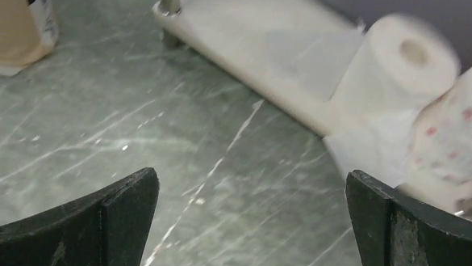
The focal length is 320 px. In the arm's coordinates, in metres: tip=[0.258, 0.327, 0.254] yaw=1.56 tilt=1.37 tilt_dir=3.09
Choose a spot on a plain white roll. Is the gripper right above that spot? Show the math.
Plain white roll: pixel (404, 65)
Going straight down, the gripper lands at: (218, 250)
Error right in the image ≈ 0.173 m
Error up in the image ≈ 0.170 m
Image right, in the arm's axes = (cos(yaw), sin(yaw)) = (cos(1.56), sin(1.56)) = (0.011, 1.000)
Image up, in the arm's axes = (-sin(yaw), cos(yaw)) = (-1.000, 0.011)
Move = error right × image right + error up × image up = 0.173 × (0.011, 1.000) + 0.170 × (-1.000, 0.011) = (-0.168, 0.175) m
New position = tip + move = (0.258, 0.327) + (-0.168, 0.175) = (0.090, 0.502) m
Distance to move = √((-0.168)² + 0.175²) = 0.243 m
Lined up (within 0.02 m)? 0.243 ≥ 0.02, so no
